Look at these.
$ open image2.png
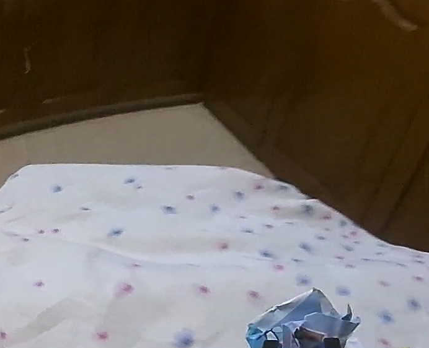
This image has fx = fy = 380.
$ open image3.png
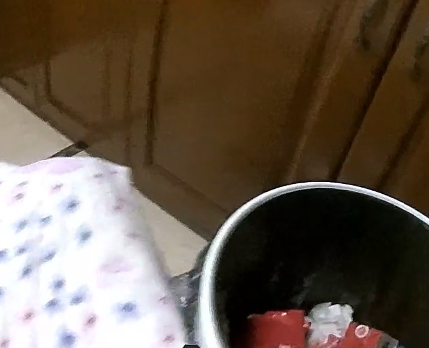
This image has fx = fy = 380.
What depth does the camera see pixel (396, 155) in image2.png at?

Approximately 81.3 centimetres

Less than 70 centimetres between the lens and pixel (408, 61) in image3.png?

Yes

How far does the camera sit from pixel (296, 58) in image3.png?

Approximately 51.1 centimetres

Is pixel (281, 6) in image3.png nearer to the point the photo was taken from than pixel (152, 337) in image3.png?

No

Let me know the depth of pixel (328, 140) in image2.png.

Approximately 100.9 centimetres

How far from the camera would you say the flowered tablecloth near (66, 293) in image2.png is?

Approximately 26.8 centimetres

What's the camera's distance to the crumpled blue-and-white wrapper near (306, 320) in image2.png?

Approximately 12.8 centimetres

